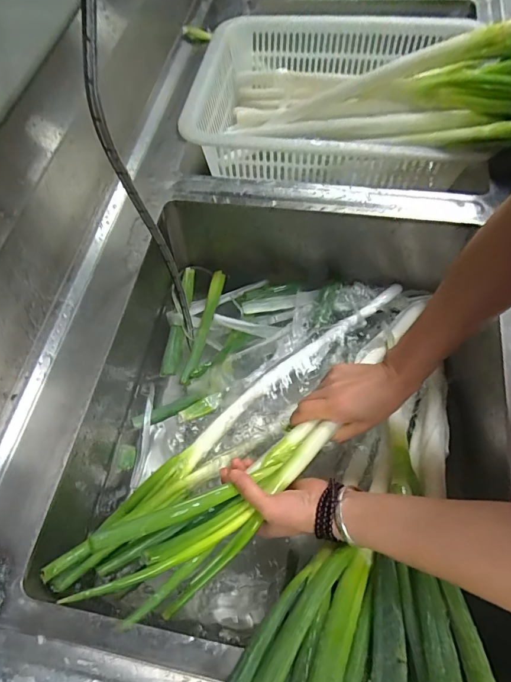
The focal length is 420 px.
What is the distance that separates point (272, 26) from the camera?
87.0 centimetres

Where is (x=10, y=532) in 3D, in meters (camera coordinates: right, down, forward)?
(-0.245, 0.191, 0.372)

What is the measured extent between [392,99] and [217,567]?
2.150 ft

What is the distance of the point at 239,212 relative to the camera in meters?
0.611

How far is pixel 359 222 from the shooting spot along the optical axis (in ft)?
1.951

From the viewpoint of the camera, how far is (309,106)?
0.716m

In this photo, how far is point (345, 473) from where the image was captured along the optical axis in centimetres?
48.9

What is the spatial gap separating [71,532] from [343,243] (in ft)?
1.701

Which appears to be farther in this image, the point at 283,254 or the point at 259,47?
the point at 259,47

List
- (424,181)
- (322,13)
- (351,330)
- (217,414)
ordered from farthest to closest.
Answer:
(322,13) → (424,181) → (351,330) → (217,414)

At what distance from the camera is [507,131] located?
593 millimetres

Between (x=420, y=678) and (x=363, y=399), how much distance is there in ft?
0.871

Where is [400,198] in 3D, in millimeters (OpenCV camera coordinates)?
(175, -165, 583)

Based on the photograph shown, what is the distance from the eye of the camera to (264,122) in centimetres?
78.6

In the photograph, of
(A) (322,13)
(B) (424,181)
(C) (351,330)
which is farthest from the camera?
(A) (322,13)

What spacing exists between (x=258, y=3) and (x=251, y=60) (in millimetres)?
119

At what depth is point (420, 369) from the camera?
0.461 metres

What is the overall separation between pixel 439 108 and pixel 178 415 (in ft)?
1.752

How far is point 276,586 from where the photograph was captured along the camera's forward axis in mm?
417

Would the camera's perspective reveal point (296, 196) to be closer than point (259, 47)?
Yes

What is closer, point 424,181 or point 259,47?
point 424,181

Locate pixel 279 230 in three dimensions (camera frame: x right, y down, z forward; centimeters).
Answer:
(2.8, -14.2, 63.0)

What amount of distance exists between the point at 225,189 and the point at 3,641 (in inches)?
22.09
